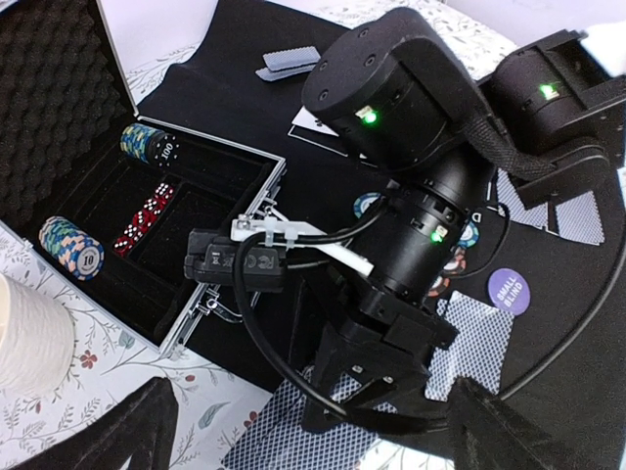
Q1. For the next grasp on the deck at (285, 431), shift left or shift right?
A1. left

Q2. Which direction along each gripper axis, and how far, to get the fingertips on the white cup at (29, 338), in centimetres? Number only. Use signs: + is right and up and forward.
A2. (-21.9, -6.8, 6.9)

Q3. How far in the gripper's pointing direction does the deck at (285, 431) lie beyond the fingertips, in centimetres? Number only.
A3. 6.5

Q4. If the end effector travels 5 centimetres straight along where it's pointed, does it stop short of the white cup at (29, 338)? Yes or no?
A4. Yes

